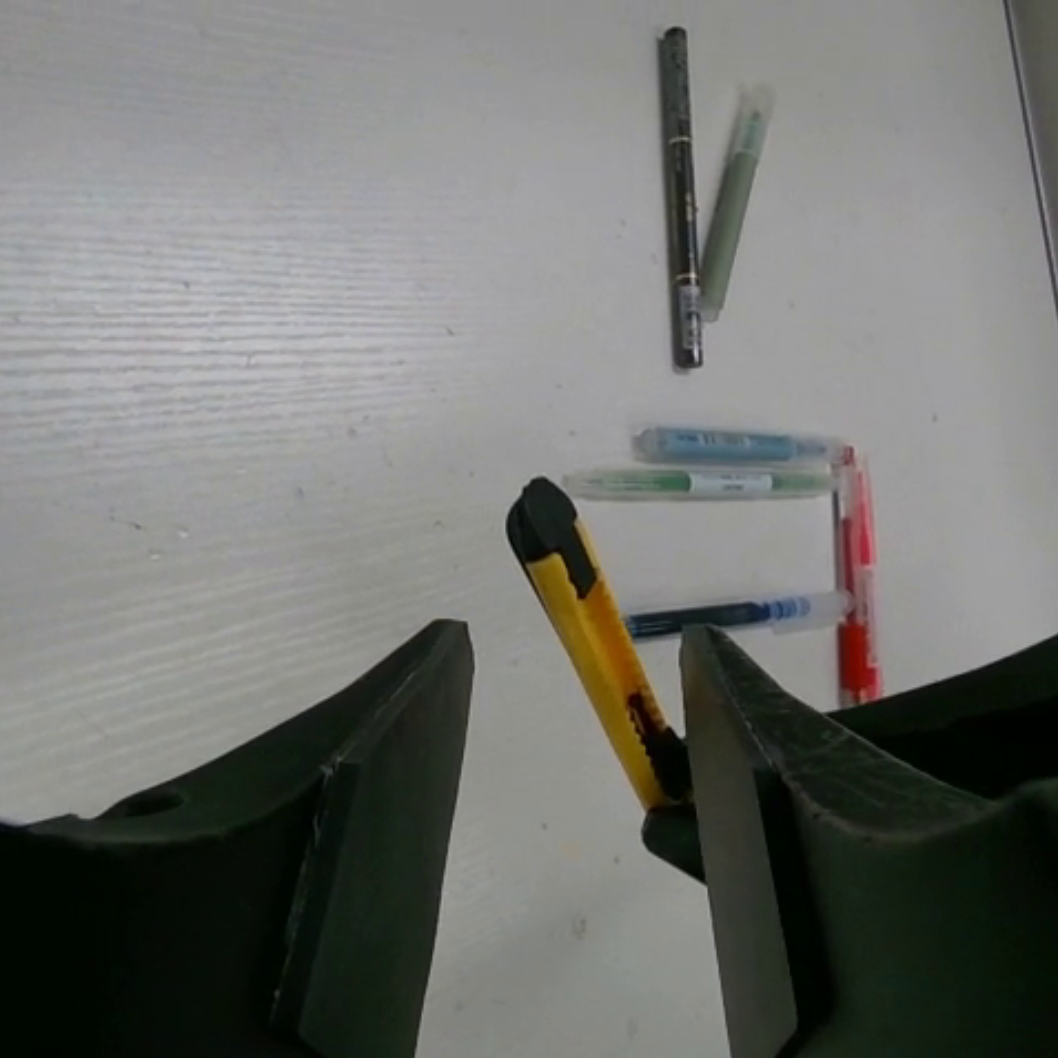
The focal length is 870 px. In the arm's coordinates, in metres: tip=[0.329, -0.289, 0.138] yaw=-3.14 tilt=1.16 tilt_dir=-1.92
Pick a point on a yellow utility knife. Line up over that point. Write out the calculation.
Yellow utility knife: at (548, 542)
Going straight down, the gripper lands at: (309, 654)
Gap right in the image ≈ -0.004 m
Gap up in the image ≈ 0.016 m
Image right, in the arm's axes = (cos(yaw), sin(yaw)) = (cos(-3.14), sin(-3.14)) = (-1.000, -0.002)
Image up, in the arm's axes = (-sin(yaw), cos(yaw)) = (0.002, -1.000)
Move = gap right * image right + gap up * image up = -0.004 * (-1.000, -0.002) + 0.016 * (0.002, -1.000) = (0.004, -0.016) m
Goal = tip + move = (0.329, -0.289) + (0.004, -0.016) = (0.333, -0.305) m
Distance to move = sqrt(0.004^2 + (-0.016)^2) = 0.016 m
Lined up before moving (within 0.02 m)? 0.016 < 0.02, so yes
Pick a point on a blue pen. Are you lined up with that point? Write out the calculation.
Blue pen: at (682, 444)
Going straight down, the gripper lands at: (309, 654)
Gap right in the image ≈ 0.137 m
Gap up in the image ≈ 0.081 m
Image right, in the arm's axes = (cos(yaw), sin(yaw)) = (cos(-3.14), sin(-3.14)) = (-1.000, -0.002)
Image up, in the arm's axes = (-sin(yaw), cos(yaw)) = (0.002, -1.000)
Move = gap right * image right + gap up * image up = 0.137 * (-1.000, -0.002) + 0.081 * (0.002, -1.000) = (-0.137, -0.081) m
Goal = tip + move = (0.329, -0.289) + (-0.137, -0.081) = (0.192, -0.370) m
Distance to move = sqrt((-0.137)^2 + (-0.081)^2) = 0.159 m
Lined up (within 0.02 m)? 0.159 >= 0.02, so no
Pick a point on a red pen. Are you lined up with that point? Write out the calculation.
Red pen: at (859, 670)
Going straight down, the gripper lands at: (309, 654)
Gap right in the image ≈ 0.255 m
Gap up in the image ≈ -0.006 m
Image right, in the arm's axes = (cos(yaw), sin(yaw)) = (cos(-3.14), sin(-3.14)) = (-1.000, -0.002)
Image up, in the arm's axes = (-sin(yaw), cos(yaw)) = (0.002, -1.000)
Move = gap right * image right + gap up * image up = 0.255 * (-1.000, -0.002) + (-0.006) * (0.002, -1.000) = (-0.255, 0.005) m
Goal = tip + move = (0.329, -0.289) + (-0.255, 0.005) = (0.074, -0.284) m
Distance to move = sqrt((-0.255)^2 + 0.005^2) = 0.255 m
Lined up (within 0.02 m)? 0.255 >= 0.02, so no
